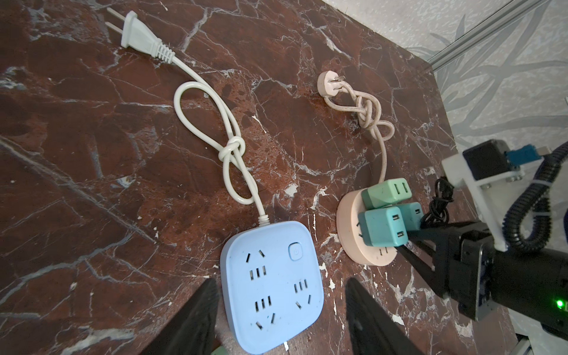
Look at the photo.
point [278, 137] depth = 27.2 centimeters
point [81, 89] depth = 18.0 centimeters
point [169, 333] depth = 6.3 centimeters
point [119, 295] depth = 15.9 centimeters
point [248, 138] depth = 24.9 centimeters
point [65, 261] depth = 14.9 centimeters
